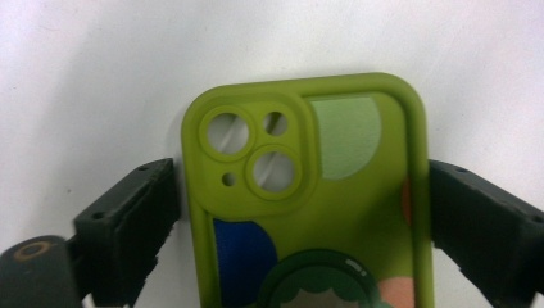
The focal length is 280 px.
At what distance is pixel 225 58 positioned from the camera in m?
0.096

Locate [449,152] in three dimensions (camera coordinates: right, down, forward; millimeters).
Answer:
(64, -1, 100)

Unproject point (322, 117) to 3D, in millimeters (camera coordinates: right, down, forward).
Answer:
(16, -12, 88)

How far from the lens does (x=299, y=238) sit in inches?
3.60

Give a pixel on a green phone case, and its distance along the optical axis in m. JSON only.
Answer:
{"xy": [308, 212], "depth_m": 0.091}

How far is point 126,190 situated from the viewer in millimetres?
70

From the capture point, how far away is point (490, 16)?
95 mm

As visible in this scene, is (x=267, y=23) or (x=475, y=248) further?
(x=267, y=23)

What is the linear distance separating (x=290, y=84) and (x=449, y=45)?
0.194ft

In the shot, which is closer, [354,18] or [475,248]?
[475,248]

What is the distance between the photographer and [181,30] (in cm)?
9.5

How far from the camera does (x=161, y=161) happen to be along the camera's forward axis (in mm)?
96

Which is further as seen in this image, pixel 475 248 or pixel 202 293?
pixel 202 293

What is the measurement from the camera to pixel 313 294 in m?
0.092

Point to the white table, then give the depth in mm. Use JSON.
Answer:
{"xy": [96, 77], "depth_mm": 97}

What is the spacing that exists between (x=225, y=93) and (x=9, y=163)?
85mm

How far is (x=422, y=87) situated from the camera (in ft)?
0.319

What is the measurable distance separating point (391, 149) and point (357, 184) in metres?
0.016

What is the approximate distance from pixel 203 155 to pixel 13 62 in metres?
0.076
